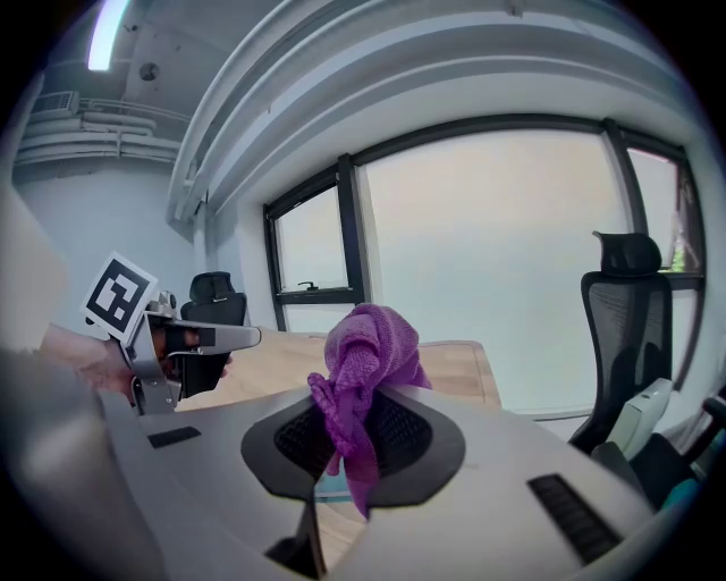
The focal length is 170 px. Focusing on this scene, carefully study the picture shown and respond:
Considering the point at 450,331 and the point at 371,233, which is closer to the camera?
the point at 450,331

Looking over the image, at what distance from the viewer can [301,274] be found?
52.86 inches

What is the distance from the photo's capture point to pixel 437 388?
0.338 m

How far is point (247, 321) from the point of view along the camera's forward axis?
125.4 cm

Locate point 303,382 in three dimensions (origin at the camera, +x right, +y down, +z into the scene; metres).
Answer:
(-0.162, 0.237, 0.425)

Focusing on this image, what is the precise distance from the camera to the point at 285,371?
0.493 m

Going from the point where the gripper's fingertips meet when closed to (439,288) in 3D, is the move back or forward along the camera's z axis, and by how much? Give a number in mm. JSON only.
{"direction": "forward", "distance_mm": 760}

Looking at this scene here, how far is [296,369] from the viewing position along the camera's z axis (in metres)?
0.503

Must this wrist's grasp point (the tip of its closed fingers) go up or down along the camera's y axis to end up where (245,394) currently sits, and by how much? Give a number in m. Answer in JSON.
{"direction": "down", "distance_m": 0.211}

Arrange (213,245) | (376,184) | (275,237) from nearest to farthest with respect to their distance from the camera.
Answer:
(376,184) < (275,237) < (213,245)

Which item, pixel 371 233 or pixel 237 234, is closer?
pixel 371 233

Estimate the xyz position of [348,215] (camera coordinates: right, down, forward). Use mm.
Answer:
(-81, -473, 939)

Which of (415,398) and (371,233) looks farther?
(371,233)

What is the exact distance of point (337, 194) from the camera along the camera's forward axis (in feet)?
3.346

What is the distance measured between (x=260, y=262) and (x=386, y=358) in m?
1.569

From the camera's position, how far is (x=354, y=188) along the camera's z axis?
920 mm

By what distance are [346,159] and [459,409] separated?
3.968 ft

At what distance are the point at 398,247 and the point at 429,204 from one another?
0.289 m

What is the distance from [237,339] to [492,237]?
994 mm

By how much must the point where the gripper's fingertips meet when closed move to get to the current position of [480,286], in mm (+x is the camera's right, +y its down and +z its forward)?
(599, -101, 654)

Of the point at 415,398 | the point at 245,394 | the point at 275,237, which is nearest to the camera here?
the point at 415,398

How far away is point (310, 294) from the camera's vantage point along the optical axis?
1254 mm

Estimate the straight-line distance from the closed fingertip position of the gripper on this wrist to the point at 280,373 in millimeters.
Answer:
485

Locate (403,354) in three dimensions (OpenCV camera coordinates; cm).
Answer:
(2.4, 3.4, 9.5)

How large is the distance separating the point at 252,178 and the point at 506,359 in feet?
6.559

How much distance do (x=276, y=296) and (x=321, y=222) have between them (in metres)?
0.781

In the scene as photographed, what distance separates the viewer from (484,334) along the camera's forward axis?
0.776 meters
